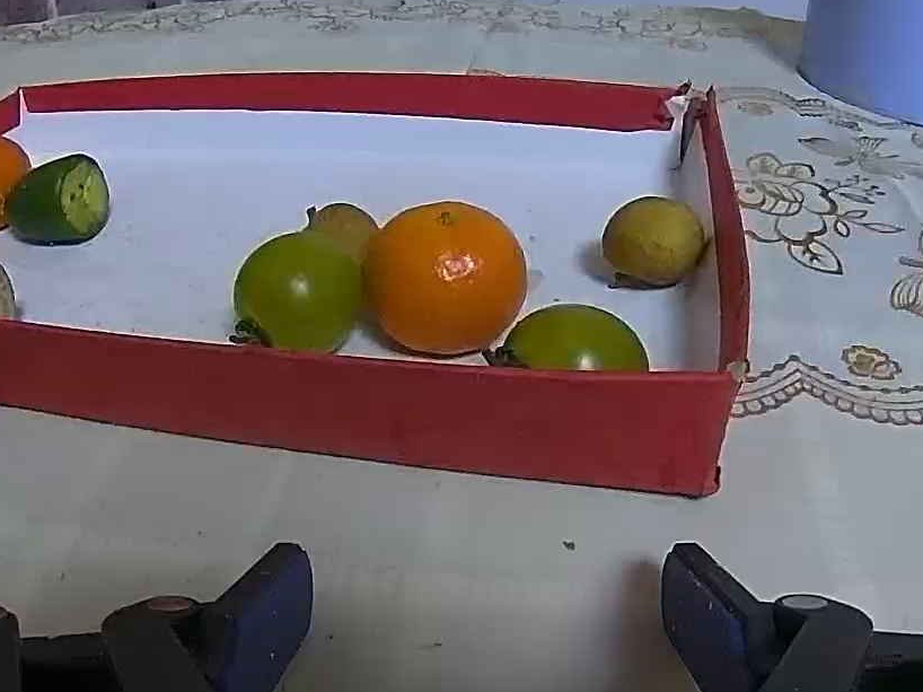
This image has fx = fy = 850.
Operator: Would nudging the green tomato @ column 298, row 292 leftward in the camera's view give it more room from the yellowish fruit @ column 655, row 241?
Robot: yes
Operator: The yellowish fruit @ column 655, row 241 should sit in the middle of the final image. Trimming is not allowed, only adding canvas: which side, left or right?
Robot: right
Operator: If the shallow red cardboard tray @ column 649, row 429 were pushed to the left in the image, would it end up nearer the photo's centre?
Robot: yes
